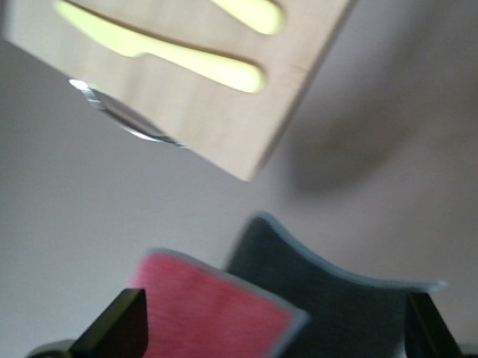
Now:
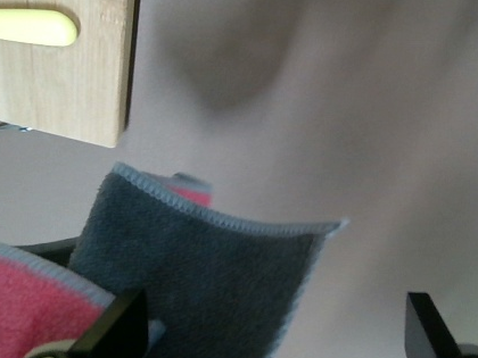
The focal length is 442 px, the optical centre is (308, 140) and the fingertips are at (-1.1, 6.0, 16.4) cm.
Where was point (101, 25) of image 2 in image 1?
[281, 84]
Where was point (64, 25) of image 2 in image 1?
[254, 77]
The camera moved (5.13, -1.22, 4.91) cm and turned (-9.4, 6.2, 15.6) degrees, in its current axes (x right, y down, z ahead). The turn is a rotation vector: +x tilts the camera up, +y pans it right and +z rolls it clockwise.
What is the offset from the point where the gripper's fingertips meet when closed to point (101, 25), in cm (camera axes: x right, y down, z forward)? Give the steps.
Same point in image 1: (281, 84)
Lens distortion: small
Without the rotation = (281, 84) rotated by (9.4, -6.2, -15.6) degrees = (206, 24)
Shift in x = 206 - 101 = 105 px
Pixels from centre = 206 - 308 = -102 px
Depth = (focal length * move right - pixels from centre * move ahead) / shift = (442 * 5.13 - (-102) * 4.91) / 105 = (2267.46 - (-500.82)) / 105 = 2768.28 / 105 = 26.4 cm
Right of the camera = (x - centre x) * depth / focal length = (101 - 308) * 26.4 / 442 = -12.4 cm
Down from the camera = (y - centre y) * depth / focal length = (25 - 140) * 26.4 / 442 = -6.9 cm
Offset = (right, down, depth) - fingertips = (-12.4, -6.9, 26.4) - (-1.1, 6.0, 16.4) = (-11.3, -12.9, 10.0) cm
Would the fingertips close on that exact spot? no
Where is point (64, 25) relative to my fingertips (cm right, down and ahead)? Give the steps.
Same point in image 1: (254, 77)
Lens distortion: small
Without the rotation = (254, 77) rotated by (9.4, -6.2, -15.6) degrees = (176, 24)
Shift in x = 176 - 64 = 112 px
Pixels from centre = 176 - 308 = -132 px
Depth = (focal length * move right - pixels from centre * move ahead) / shift = (442 * 5.13 - (-132) * 4.91) / 112 = (2267.46 - (-648.12)) / 112 = 2915.58 / 112 = 26.0 cm
Right of the camera: about -14.5 cm
Down from the camera: about -6.9 cm
Offset = (right, down, depth) - fingertips = (-14.5, -6.9, 26.0) - (-1.1, 6.0, 16.4) = (-13.4, -12.9, 9.6) cm
Would the fingertips close on that exact spot? no
